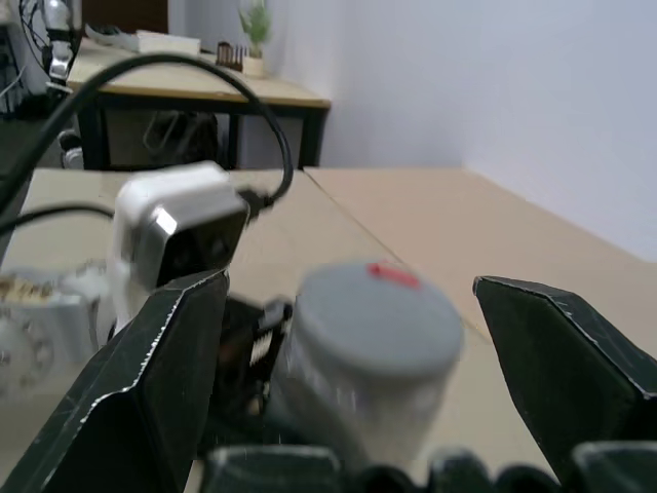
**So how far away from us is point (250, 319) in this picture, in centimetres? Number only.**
18.0

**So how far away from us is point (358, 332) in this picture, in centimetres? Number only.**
10.5

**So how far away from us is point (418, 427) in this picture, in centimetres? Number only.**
11.2

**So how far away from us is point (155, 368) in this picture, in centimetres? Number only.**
6.1

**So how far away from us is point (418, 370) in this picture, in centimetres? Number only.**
9.8

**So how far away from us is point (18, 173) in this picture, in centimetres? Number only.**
14.4

